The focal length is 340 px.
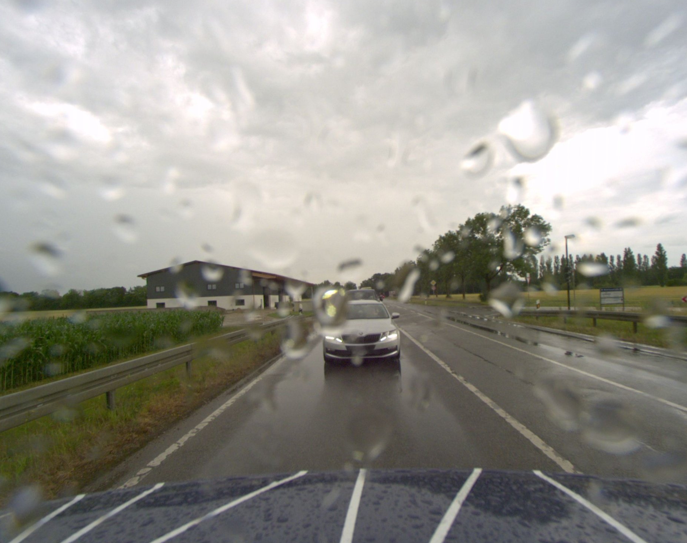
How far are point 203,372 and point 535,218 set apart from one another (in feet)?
145

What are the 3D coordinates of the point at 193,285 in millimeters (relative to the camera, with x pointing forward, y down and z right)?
(72186, 3086, -30650)

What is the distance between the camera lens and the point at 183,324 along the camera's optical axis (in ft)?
63.7

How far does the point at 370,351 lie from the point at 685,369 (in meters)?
8.66

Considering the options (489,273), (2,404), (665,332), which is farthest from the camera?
(489,273)

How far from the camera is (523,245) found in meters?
42.2

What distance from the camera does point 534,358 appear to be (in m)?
7.84

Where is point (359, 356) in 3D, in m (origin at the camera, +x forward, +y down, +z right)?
(7.00, 1.80, 0.35)

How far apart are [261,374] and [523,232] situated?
45.0m

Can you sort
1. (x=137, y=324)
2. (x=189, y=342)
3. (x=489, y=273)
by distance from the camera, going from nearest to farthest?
(x=137, y=324) < (x=189, y=342) < (x=489, y=273)

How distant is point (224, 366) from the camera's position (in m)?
7.90

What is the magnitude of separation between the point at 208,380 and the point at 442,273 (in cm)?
5826

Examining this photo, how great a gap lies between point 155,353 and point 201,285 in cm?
6010

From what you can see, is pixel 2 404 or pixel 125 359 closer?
pixel 2 404

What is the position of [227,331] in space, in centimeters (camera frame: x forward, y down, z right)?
(2305, 409, -772)

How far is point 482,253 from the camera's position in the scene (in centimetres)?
4087

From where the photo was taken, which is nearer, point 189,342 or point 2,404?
point 2,404

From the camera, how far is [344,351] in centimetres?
700

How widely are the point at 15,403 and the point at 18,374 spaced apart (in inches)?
101

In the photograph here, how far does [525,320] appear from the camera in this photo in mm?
16535

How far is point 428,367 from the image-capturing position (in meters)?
7.24

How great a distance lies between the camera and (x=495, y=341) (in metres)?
10.8

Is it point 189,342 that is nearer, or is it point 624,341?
point 624,341
